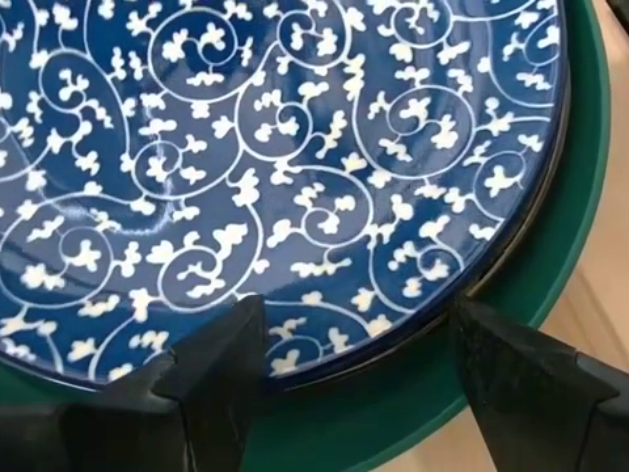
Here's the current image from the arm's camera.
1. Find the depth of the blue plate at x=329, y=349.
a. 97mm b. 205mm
a
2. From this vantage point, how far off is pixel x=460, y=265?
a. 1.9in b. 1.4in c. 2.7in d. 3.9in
d
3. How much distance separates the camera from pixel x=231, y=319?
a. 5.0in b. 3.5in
b
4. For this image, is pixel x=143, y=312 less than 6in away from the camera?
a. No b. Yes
b
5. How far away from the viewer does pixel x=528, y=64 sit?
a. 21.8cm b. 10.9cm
b
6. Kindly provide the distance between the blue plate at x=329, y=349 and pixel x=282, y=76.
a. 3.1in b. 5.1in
a
